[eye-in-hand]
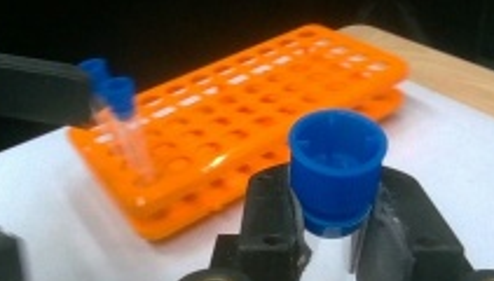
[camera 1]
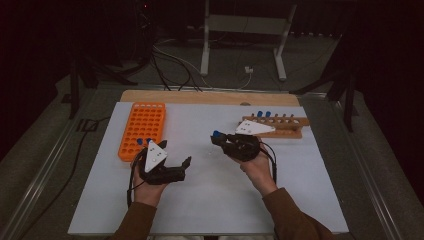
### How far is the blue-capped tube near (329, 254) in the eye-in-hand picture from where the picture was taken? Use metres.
Depth: 0.090 m.

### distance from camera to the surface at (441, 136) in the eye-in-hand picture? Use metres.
About 0.390 m.

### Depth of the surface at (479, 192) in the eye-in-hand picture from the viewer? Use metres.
That's 0.332 m.

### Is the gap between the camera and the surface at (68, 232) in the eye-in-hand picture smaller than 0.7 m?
Yes

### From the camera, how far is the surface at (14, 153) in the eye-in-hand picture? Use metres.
The surface at (14, 153) in the eye-in-hand picture sits about 0.457 m away.

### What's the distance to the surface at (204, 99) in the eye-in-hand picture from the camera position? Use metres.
Looks like 0.390 m.

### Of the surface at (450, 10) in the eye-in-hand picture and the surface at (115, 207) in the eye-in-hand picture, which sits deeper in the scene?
It's the surface at (450, 10) in the eye-in-hand picture.

